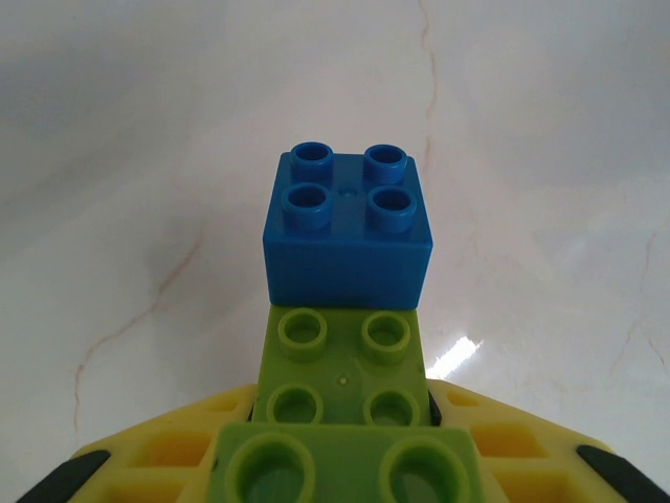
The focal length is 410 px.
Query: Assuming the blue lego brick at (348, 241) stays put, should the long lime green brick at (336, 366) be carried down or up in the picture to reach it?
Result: Up.
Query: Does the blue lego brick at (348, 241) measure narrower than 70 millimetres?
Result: Yep.
